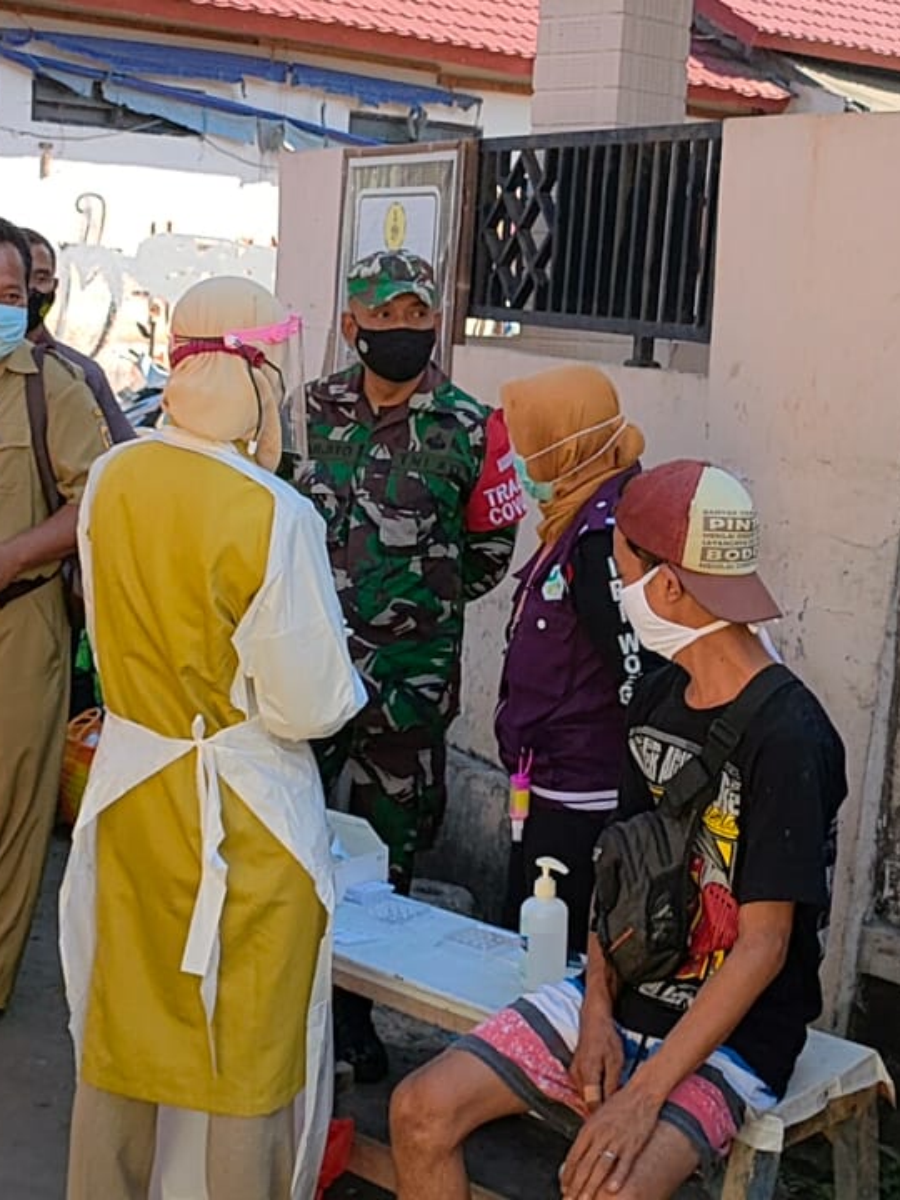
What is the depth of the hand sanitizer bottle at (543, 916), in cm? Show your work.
Opposite edges: (542, 857), (542, 987)
Real size ≈ 25.0 cm
Apparent size = 987 - 857 = 130 px
Focal length ≈ 1740 px
Depth = focal length * real size / apparent size = 1740 * 25.0 / 130 = 334.6 cm
